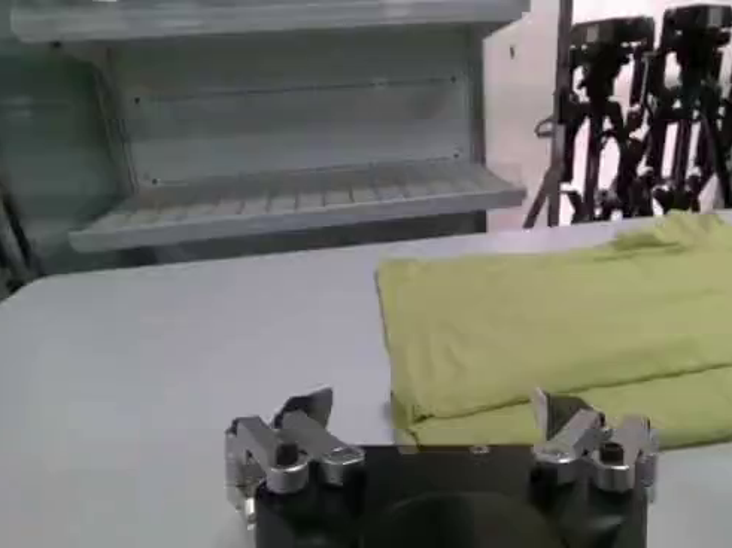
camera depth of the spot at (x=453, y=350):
35 cm.
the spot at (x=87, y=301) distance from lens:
49 cm.
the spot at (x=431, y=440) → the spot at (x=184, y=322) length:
26 cm.
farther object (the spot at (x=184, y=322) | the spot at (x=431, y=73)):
The spot at (x=431, y=73).
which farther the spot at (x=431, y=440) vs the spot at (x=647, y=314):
The spot at (x=647, y=314).
